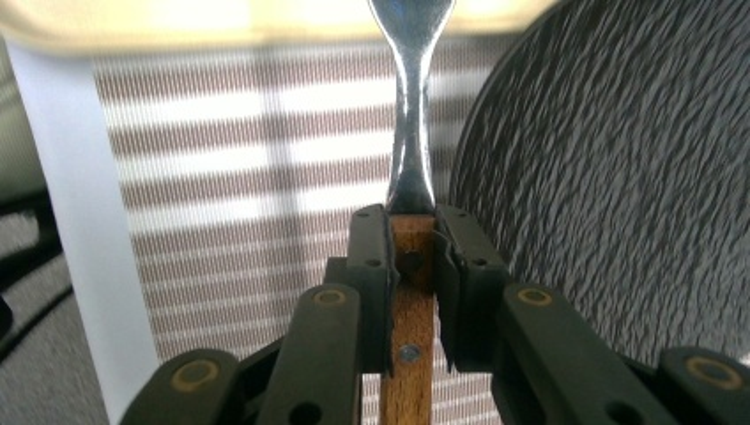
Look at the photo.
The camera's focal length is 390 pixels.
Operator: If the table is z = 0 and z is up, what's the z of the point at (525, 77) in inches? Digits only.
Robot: 0.8
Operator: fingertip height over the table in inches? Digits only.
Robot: 2.9
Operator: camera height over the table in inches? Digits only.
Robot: 7.1
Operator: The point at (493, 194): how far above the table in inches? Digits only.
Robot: 0.7
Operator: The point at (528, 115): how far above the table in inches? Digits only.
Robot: 0.6
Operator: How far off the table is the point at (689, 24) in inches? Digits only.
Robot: 0.7
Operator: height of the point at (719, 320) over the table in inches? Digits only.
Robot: 0.7
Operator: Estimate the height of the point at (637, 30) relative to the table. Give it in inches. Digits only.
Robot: 0.7
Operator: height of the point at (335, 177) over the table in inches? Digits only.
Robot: 0.0
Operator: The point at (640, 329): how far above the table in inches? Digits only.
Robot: 0.6
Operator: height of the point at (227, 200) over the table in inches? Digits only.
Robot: 0.0
